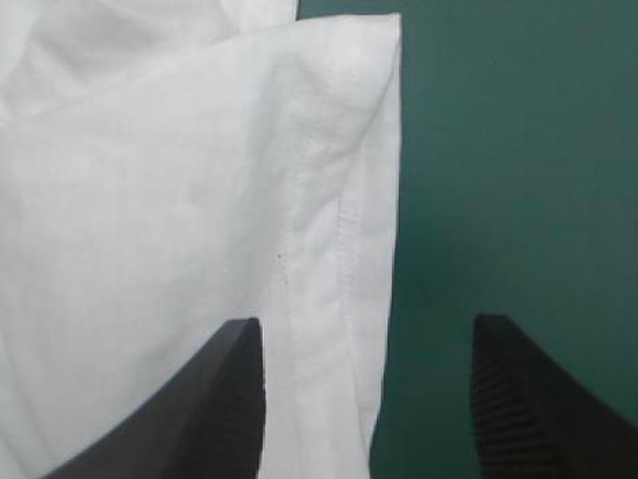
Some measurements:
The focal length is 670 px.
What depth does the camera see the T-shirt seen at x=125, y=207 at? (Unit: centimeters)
20.9 cm
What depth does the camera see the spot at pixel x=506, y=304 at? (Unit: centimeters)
22.3 cm
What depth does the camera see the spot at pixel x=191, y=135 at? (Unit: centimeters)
20.7 cm
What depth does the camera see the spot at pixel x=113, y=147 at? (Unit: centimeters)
21.1 cm
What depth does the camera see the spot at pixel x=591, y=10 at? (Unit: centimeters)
21.4 cm
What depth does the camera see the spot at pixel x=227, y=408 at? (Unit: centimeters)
9.8 cm
